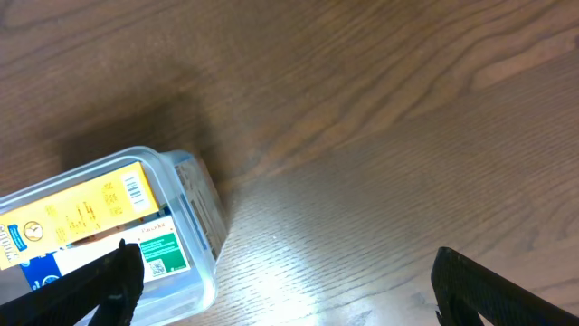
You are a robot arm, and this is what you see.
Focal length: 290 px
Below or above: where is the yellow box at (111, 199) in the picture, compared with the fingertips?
above
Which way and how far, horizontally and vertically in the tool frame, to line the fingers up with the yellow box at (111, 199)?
left: 13.1 centimeters; down: 4.5 centimeters
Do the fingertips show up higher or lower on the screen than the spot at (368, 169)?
lower
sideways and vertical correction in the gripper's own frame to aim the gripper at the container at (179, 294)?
left: 9.5 centimeters; down: 14.2 centimeters
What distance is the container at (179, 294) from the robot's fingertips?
20.4 centimeters
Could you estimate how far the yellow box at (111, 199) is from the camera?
21.8 centimeters
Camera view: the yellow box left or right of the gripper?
left
